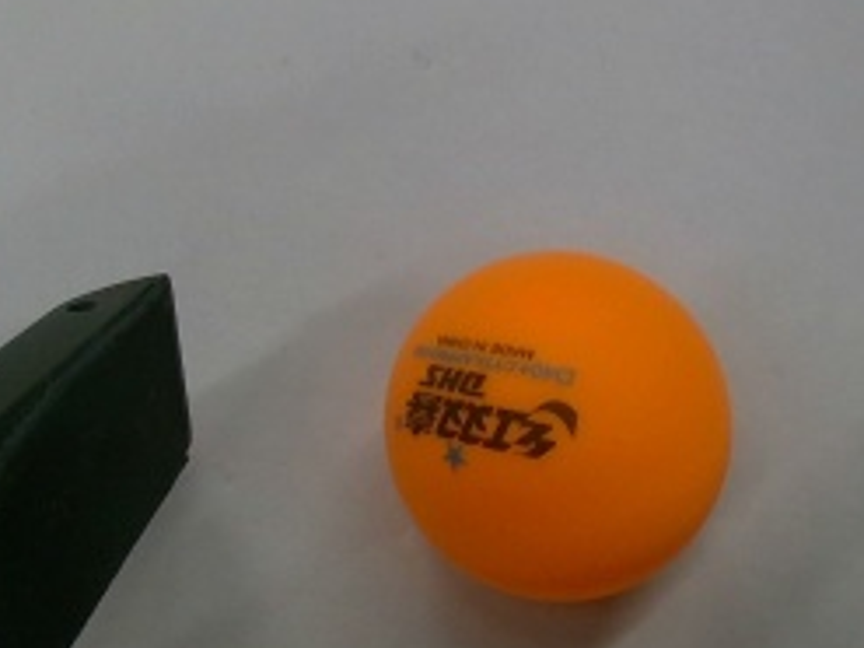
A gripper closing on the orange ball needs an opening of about 0.04 metres.
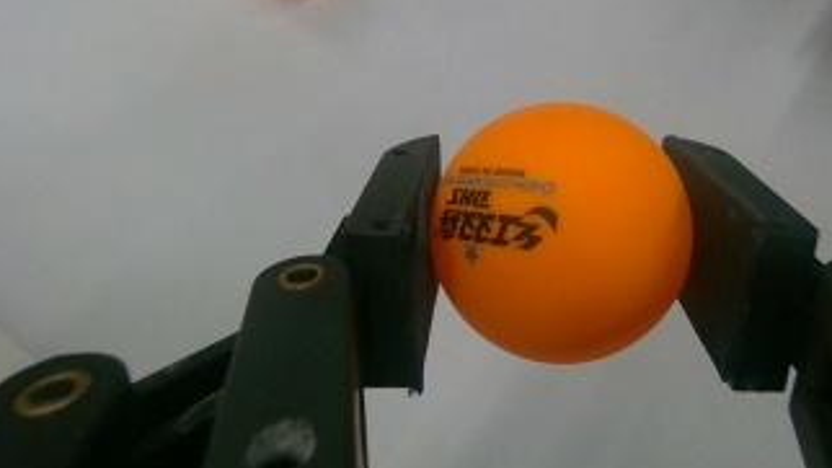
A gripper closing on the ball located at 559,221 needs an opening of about 0.04 metres.
